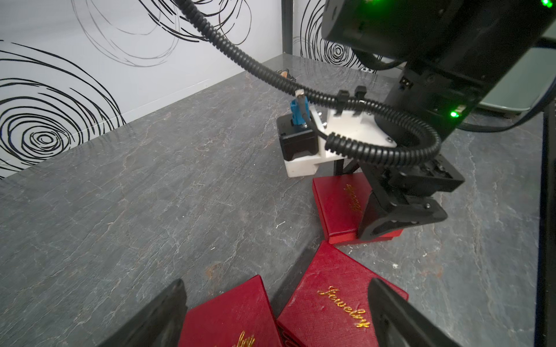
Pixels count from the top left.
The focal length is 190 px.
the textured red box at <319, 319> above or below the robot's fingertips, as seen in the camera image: below
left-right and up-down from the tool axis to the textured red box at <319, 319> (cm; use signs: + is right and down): 3.6, 8.7
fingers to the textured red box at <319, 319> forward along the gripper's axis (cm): 3.2
